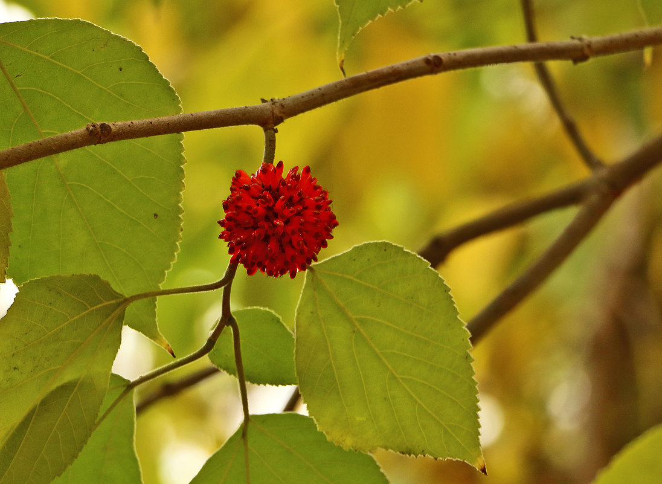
the spiky red fruit @ (276,220) width: 24 mm
width across the green leaf @ (386,357): 36 mm
longest extent of the green leaf @ (386,357): 54 mm
lens-to-thin twig @ (187,358) distance: 222 mm
